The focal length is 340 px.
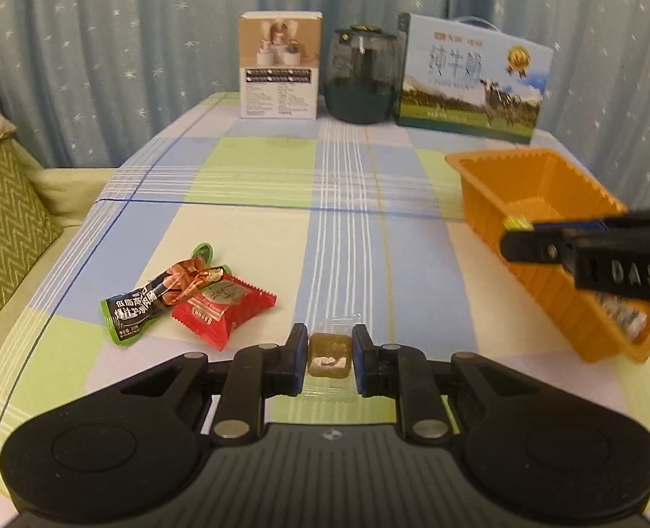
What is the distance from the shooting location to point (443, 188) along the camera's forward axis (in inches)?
15.96

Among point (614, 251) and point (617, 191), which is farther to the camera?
point (617, 191)

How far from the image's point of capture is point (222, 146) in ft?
1.512

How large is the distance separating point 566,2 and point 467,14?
0.265 m

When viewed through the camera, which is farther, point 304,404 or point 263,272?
point 263,272

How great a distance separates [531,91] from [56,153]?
1.355 meters

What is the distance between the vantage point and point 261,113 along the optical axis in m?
0.540

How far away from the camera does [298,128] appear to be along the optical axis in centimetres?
51.4

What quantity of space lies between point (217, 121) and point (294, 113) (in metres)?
0.137

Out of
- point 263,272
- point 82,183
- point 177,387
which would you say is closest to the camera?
point 177,387

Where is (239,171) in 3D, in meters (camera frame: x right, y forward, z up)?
(-0.108, 0.410, 0.117)

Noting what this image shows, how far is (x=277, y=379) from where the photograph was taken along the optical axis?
98 millimetres

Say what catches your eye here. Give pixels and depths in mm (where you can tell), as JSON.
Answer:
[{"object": "orange tray", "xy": [513, 198]}, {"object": "white product box", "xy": [280, 73], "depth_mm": 493}, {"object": "blue milk carton box", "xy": [472, 84], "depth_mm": 482}, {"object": "black-and-green snack packet", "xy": [154, 305], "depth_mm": 238}, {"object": "dark glass jar", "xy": [362, 82]}, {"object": "red snack packet", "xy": [224, 306], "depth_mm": 222}]

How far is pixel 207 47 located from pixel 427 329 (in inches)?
30.40

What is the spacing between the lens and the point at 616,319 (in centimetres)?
20.0

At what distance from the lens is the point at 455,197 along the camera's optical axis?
1.290 feet

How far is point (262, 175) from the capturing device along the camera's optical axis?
1.333 feet

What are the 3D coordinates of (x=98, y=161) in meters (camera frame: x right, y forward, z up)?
(-0.728, 0.879, 0.320)
